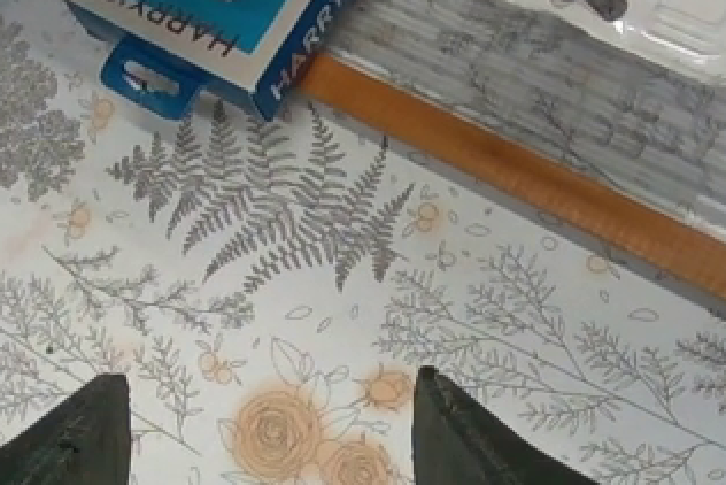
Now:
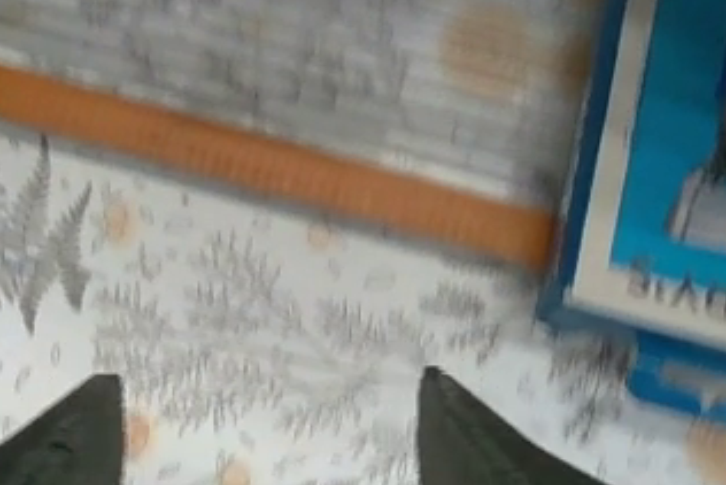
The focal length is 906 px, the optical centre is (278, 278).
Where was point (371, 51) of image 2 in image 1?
[687, 113]
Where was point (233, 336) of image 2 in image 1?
[500, 333]
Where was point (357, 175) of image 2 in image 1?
[641, 219]
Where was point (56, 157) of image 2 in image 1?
[391, 156]
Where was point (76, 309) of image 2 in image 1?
[379, 280]
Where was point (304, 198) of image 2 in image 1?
[588, 230]
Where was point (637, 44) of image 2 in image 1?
out of view
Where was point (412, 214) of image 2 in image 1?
[684, 263]
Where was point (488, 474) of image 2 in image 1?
on the gripper
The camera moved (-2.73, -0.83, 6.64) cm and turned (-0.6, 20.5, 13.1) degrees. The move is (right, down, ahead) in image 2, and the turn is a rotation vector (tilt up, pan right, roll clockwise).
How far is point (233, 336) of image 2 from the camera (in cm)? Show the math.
Same point in image 1: (500, 333)
Lens distortion: small
Corrected for the turn = (500, 333) rotated by (0.6, -20.5, -13.1) degrees = (179, 308)
Disparity in x = 179 - 233 = -54 px
Pixels from centre = 179 - 278 = -99 px
Depth = (focal length * move right - pixels from centre * move ahead) / disparity = (906 * (-2.73) - (-99) * 6.64) / (-54) = (-2473.38 - (-657.36)) / (-54) = -1816.02 / (-54) = 33.6 cm
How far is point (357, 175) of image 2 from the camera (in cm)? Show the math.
Same point in image 1: (641, 219)
Lens distortion: small
Corrected for the turn = (641, 219) rotated by (0.6, -20.5, -13.1) degrees = (280, 174)
Disparity in x = 280 - 357 = -77 px
Pixels from centre = 280 - 278 = 2 px
Depth = (focal length * move right - pixels from centre * move ahead) / disparity = (906 * (-2.73) - 2 * 6.64) / (-77) = (-2473.38 - 13.28) / (-77) = -2486.66 / (-77) = 32.3 cm
